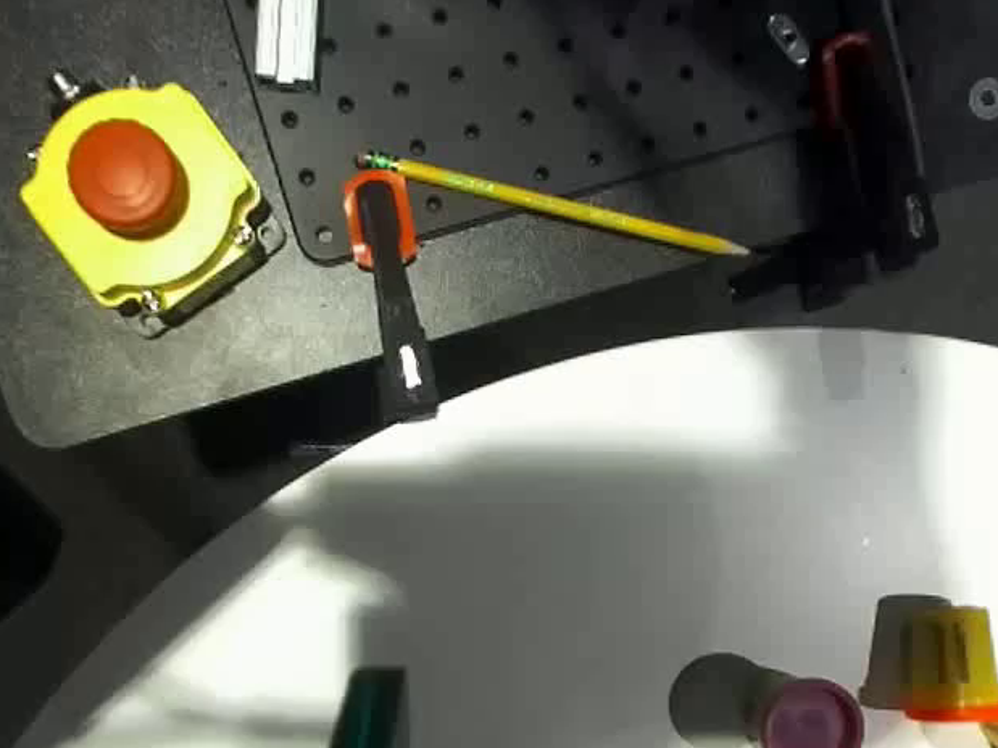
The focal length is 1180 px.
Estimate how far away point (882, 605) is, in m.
0.624
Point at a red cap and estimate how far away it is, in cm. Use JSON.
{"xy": [123, 165], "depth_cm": 49.0}
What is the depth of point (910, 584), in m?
0.625
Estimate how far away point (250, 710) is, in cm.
59.5
